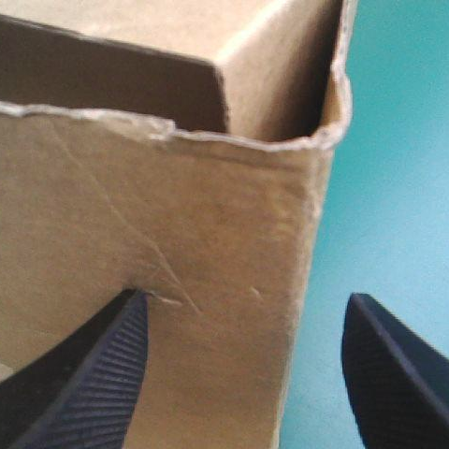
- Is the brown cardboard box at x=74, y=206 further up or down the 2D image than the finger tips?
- up
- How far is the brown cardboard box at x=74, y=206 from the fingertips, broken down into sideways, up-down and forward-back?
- left by 3.9 centimeters / up by 3.5 centimeters / back by 0.5 centimeters
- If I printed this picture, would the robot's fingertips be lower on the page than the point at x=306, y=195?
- yes
